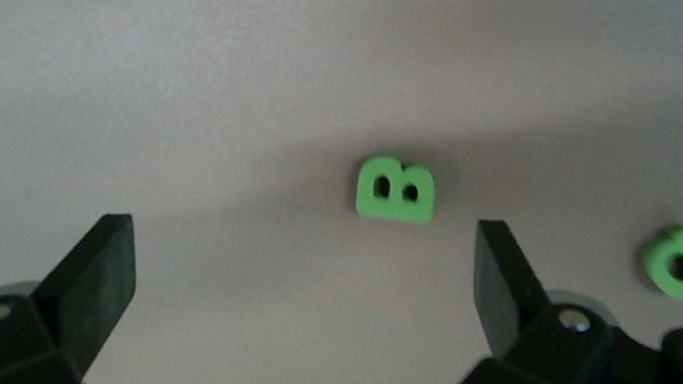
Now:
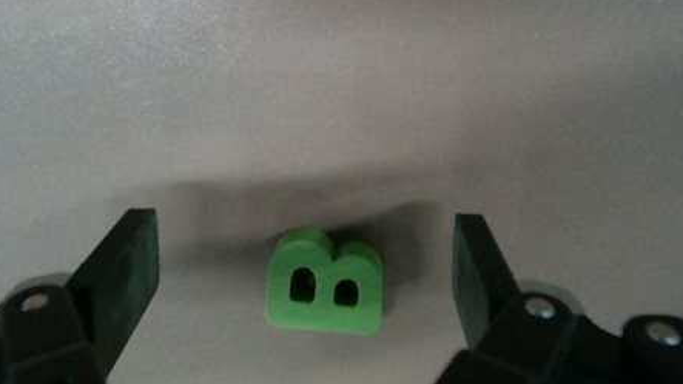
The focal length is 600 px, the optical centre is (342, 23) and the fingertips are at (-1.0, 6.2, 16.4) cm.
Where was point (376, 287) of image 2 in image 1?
[430, 191]
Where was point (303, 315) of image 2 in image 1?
[381, 208]
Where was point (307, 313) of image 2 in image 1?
[384, 207]
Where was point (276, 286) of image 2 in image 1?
[363, 188]
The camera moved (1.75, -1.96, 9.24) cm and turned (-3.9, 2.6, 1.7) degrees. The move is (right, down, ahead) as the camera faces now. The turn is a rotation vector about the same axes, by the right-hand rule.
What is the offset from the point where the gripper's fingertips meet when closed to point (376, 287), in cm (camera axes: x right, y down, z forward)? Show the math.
In image 1: (430, 191)
Lens distortion: small
Without the rotation = (430, 191) rotated by (3.9, -2.6, -1.7) degrees = (405, 145)
Disparity in y = 145 - 287 = -142 px
Pixels from centre = 145 - 23 = 122 px
Depth = (focal length * move down - pixels from centre * move ahead) / disparity = (600 * (-1.96) - 122 * 9.24) / (-142) = (-1176 - 1127.28) / (-142) = -2303.28 / (-142) = 16.2 cm
Right of the camera = (x - centre x) * depth / focal length = (376 - 342) * 16.2 / 600 = 0.9 cm
Down from the camera = (y - centre y) * depth / focal length = (287 - 23) * 16.2 / 600 = 7.1 cm
From the fingertips = (right, down, depth) - fingertips = (0.9, 7.1, 16.2) - (-1.0, 6.2, 16.4) = (1.9, 0.9, -0.2) cm
Between the fingers? maybe
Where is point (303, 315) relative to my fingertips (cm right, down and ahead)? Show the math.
In image 1: (381, 208)
Lens distortion: small
Without the rotation = (381, 208) rotated by (3.9, -2.6, -1.7) degrees = (358, 163)
Disparity in y = 163 - 315 = -152 px
Pixels from centre = 163 - 23 = 140 px
Depth = (focal length * move down - pixels from centre * move ahead) / disparity = (600 * (-1.96) - 140 * 9.24) / (-152) = (-1176 - 1293.6) / (-152) = -2469.6 / (-152) = 16.2 cm
Right of the camera = (x - centre x) * depth / focal length = (303 - 342) * 16.2 / 600 = -1.1 cm
Down from the camera = (y - centre y) * depth / focal length = (315 - 23) * 16.2 / 600 = 7.9 cm
From the fingertips = (right, down, depth) - fingertips = (-1.1, 7.9, 16.2) - (-1.0, 6.2, 16.4) = (-0.1, 1.7, -0.2) cm
Between the fingers? maybe
